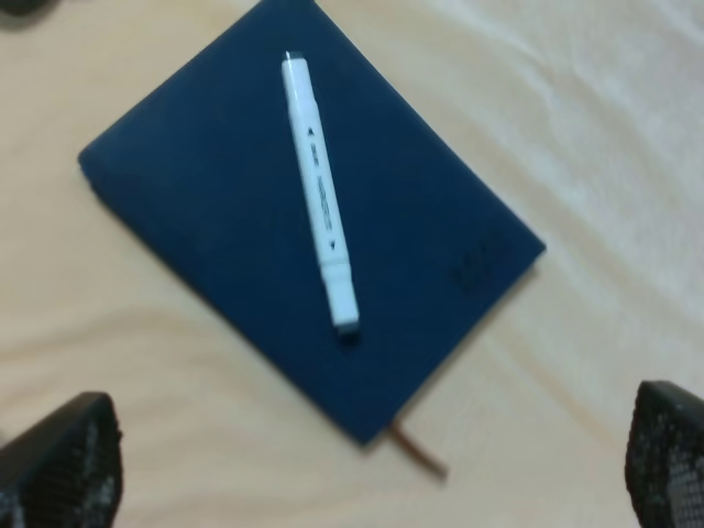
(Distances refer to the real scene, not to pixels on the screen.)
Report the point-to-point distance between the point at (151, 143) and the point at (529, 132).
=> 22.0 cm
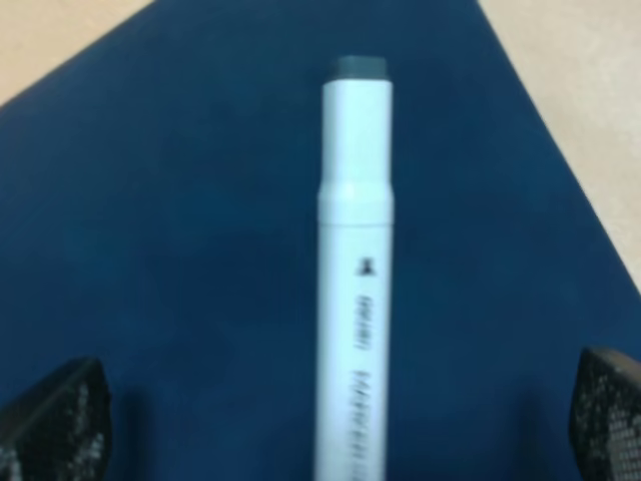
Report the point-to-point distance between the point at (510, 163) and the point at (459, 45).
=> 3.1 cm
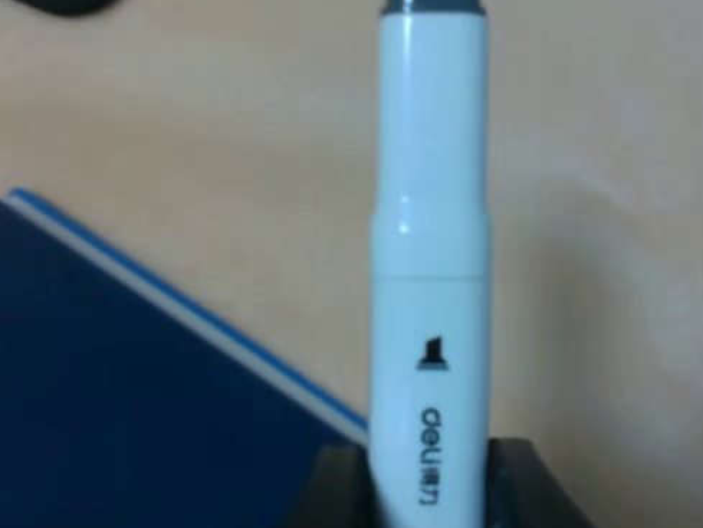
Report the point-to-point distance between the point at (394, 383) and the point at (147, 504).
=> 15.8 cm
